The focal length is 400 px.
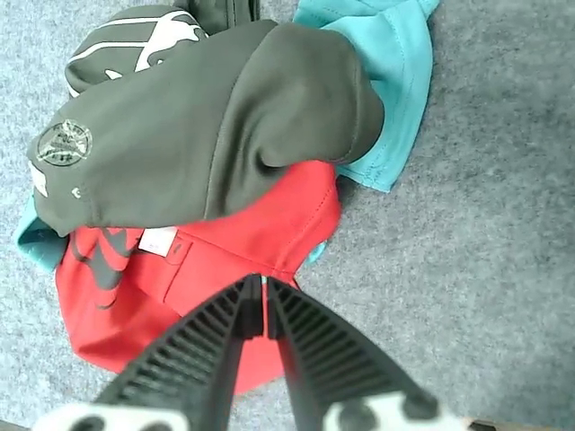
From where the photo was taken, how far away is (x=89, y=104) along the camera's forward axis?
0.646 feet

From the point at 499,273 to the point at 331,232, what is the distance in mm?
108

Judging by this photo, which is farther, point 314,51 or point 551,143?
point 551,143

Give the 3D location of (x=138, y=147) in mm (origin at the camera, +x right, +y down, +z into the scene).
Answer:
(-67, -32, 186)

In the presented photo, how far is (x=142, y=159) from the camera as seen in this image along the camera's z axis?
0.19 metres

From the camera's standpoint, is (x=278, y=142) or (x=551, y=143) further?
(x=551, y=143)

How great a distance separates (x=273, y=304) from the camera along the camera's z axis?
0.12 meters

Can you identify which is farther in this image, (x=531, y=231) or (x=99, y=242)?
(x=531, y=231)

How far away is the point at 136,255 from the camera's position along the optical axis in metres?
0.24

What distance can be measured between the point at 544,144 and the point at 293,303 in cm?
20.0

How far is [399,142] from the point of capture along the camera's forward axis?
0.806 ft

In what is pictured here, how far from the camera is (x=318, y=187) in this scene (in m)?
0.21

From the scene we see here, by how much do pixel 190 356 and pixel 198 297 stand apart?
0.532 feet

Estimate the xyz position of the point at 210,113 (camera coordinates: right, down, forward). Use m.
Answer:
(-0.034, -0.046, 0.183)

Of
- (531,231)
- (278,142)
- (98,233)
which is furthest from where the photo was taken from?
(531,231)

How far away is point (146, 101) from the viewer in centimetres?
18.7

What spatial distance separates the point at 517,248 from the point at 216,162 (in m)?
0.18

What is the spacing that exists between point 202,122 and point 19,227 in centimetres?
12.5

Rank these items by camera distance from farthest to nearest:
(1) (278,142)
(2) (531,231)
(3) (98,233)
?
1. (2) (531,231)
2. (3) (98,233)
3. (1) (278,142)

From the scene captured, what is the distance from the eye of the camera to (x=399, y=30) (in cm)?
22.0

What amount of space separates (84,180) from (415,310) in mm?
205

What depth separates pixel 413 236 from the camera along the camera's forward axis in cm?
25.7

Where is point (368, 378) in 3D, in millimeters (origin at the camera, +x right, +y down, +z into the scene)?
(17, 34, 85)
